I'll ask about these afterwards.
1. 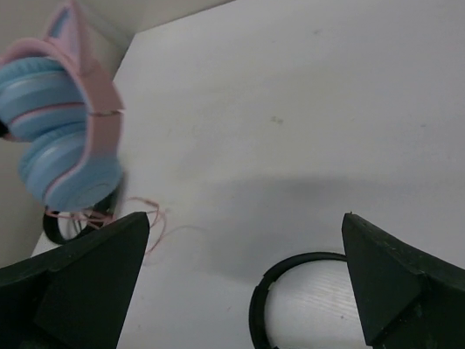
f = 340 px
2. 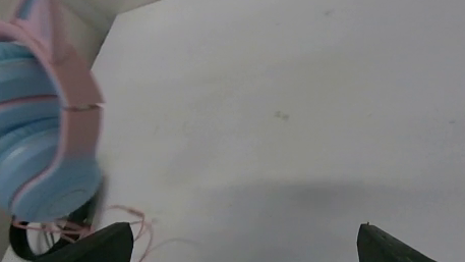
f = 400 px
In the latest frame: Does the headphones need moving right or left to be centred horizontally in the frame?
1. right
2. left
1.
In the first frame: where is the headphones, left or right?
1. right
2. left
2.
